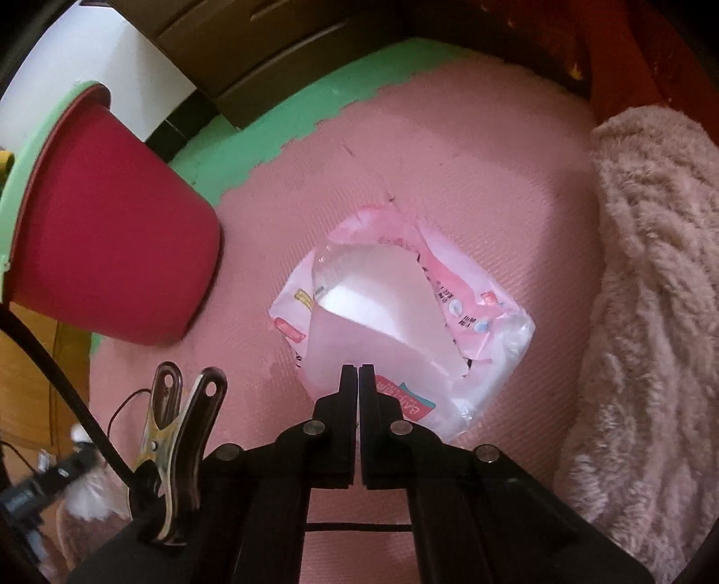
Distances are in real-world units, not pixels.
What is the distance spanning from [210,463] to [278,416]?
145 millimetres

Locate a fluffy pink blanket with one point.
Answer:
(652, 291)

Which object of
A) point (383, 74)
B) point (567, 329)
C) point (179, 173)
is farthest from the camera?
point (179, 173)

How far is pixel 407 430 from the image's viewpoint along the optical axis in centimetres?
7.7

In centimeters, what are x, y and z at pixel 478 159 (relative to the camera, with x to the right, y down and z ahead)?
(10.7, -12.7, 20.7)

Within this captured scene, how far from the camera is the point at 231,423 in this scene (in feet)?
0.691

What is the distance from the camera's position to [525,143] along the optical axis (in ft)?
0.638

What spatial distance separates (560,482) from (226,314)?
1.027ft

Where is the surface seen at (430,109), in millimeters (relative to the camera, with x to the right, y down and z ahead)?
(82, -222, 256)

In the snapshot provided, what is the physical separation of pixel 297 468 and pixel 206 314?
0.262 m

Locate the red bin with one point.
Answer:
[112,216]

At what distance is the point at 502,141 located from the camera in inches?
8.05

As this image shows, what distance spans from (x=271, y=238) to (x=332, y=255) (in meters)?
0.138

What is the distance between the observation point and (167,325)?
0.812 feet

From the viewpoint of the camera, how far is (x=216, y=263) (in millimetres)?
297

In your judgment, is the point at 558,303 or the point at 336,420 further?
the point at 558,303

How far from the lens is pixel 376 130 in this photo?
10.74 inches

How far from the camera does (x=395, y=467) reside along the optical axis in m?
0.065

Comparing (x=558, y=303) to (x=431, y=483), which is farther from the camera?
(x=558, y=303)
